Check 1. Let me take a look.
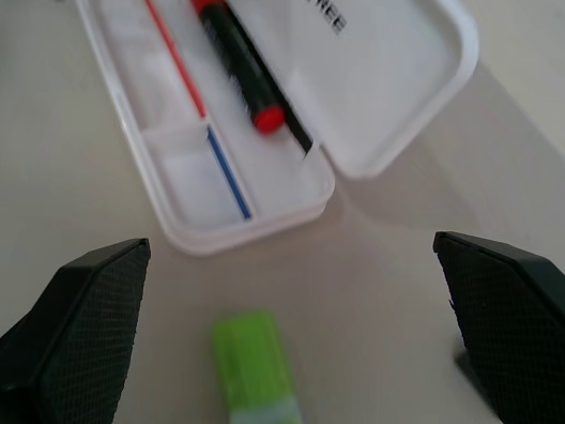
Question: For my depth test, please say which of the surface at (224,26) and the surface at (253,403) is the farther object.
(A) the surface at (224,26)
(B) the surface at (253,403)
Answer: A

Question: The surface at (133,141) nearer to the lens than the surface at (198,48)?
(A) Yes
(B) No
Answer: A

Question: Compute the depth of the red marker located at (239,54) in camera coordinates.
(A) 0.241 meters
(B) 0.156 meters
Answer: A

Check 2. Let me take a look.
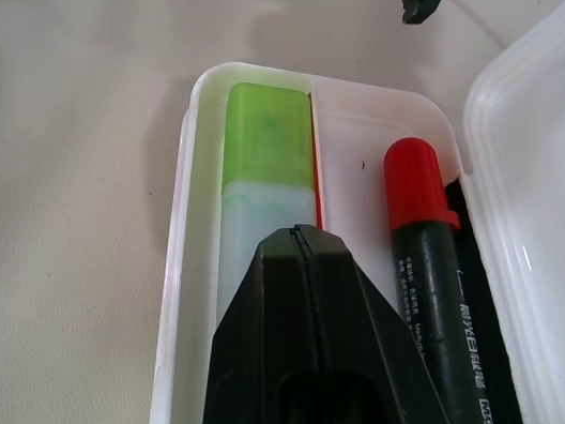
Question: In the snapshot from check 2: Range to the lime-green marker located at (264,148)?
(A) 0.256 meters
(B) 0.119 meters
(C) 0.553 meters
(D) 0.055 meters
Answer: B

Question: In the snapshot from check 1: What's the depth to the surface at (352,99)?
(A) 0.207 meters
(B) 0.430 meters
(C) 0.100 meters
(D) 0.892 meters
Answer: A

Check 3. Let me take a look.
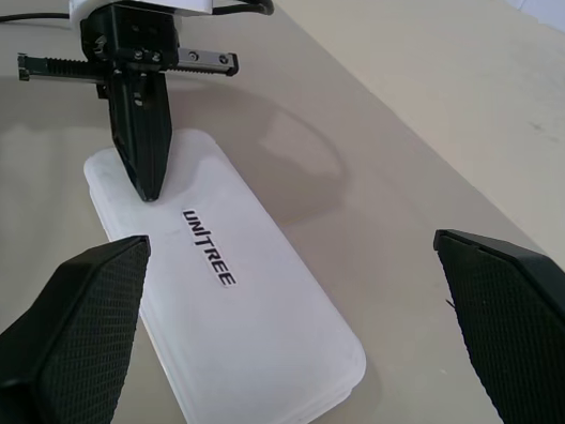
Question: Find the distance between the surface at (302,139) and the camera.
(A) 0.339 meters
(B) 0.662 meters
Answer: A

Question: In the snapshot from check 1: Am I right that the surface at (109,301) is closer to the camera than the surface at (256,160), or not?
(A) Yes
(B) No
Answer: A

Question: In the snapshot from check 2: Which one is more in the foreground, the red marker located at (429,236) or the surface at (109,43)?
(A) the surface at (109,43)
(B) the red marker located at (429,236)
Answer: B

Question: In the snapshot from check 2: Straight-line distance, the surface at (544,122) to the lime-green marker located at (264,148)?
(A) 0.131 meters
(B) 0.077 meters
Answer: B

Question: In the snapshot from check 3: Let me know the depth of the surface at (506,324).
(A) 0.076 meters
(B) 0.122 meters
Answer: A

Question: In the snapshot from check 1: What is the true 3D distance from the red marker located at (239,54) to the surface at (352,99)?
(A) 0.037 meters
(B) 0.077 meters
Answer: B

